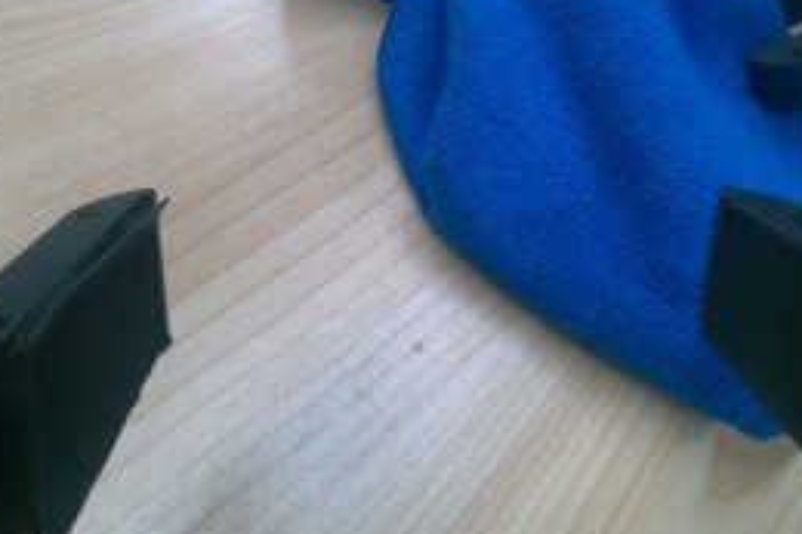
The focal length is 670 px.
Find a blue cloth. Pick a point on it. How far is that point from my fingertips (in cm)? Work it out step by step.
Where the fingertips would meet: at (422, 223), depth ≈ 11.2 cm
Blue cloth: at (575, 23), depth ≈ 16.8 cm
Forward = object depth - fingertip depth = 16.8 - 11.2 = 5.6 cm
Right of the fingertips ≈ 4.4 cm
Down from the fingertips ≈ -4.7 cm
Distance = √(forward² + right² + down²) = √(5.6² + 4.4² + (-4.7)²) = 8.5 cm
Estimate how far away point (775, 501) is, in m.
0.139
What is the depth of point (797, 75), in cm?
16.9
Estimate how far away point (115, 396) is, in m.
0.081
